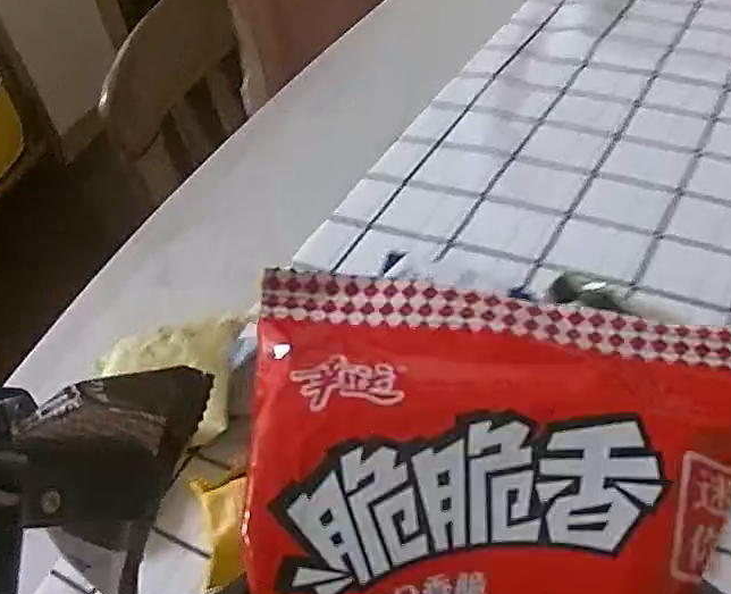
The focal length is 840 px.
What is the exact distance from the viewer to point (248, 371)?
1.192 ft

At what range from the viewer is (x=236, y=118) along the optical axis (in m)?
0.802

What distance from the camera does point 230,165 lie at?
52.5cm

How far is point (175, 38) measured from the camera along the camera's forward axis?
0.700 meters

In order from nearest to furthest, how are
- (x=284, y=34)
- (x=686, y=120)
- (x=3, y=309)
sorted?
(x=686, y=120) < (x=284, y=34) < (x=3, y=309)

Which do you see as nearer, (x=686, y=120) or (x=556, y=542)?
(x=556, y=542)

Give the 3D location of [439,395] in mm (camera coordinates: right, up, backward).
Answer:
(11, -15, -128)

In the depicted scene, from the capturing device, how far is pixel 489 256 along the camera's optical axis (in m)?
0.407

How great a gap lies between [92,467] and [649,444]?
0.123 metres

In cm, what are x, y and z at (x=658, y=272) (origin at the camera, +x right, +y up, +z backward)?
(13.5, 1.3, -37.5)

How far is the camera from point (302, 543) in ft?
0.403

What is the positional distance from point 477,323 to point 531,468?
0.026 meters

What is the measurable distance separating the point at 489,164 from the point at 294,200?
0.111 m

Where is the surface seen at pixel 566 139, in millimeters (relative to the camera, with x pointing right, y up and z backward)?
(112, 91, -464)

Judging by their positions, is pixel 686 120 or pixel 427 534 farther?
pixel 686 120

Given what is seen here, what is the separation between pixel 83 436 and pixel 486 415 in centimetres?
10.3

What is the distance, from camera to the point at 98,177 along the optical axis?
2.080 m

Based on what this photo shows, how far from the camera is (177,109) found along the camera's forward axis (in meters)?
0.709

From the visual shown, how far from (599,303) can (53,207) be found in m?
1.920

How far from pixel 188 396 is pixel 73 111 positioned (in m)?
2.140

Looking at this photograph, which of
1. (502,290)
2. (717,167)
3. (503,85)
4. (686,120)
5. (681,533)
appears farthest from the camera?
(503,85)

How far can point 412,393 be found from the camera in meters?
0.129

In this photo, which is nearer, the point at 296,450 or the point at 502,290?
the point at 296,450
